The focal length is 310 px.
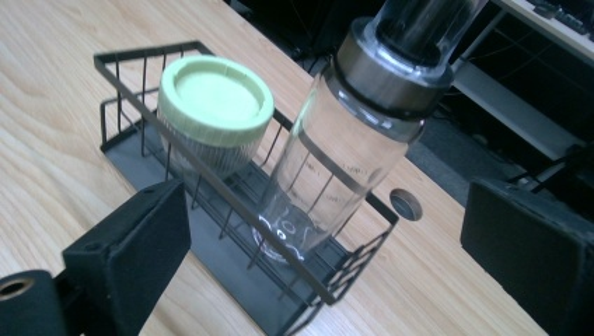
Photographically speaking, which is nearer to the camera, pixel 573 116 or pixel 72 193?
pixel 72 193

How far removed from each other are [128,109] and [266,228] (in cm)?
24.0

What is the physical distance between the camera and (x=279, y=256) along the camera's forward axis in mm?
257

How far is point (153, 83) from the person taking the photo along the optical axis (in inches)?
14.13

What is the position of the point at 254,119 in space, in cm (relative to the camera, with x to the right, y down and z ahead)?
(-2.8, -3.3, 20.5)

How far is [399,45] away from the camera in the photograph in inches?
4.50

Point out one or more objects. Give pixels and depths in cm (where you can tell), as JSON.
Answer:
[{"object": "tabletop", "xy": [408, 206], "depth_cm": 39.2}, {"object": "pale green lid", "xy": [213, 105], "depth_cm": 20.9}, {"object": "metal collar", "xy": [383, 77], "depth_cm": 11.5}, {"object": "black wire basket", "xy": [128, 73]}]

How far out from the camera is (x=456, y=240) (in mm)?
384

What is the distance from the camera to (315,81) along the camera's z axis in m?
0.143

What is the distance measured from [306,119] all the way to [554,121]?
6.238ft

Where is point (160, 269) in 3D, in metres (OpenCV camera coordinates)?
(-0.033, 0.025, 0.074)

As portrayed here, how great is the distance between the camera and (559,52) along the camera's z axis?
4.605 ft

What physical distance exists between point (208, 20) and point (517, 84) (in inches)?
66.33

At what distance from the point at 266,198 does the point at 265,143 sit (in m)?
0.181

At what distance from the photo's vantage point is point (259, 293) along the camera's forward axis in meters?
0.246

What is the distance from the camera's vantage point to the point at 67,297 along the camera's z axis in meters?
0.055

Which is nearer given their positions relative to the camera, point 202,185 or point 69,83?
point 202,185

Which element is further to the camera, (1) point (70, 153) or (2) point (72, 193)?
(1) point (70, 153)
